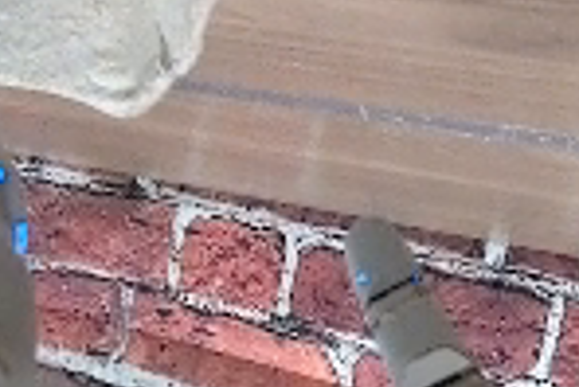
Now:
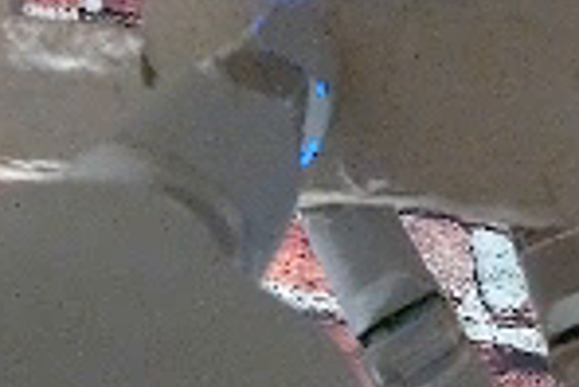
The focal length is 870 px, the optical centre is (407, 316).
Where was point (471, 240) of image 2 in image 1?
out of view
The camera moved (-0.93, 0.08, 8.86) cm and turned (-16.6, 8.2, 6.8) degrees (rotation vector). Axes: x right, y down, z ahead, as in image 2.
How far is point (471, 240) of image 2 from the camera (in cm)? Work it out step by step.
Same point in image 1: out of view, so can't triangulate
Depth by eye: about 51.2 cm
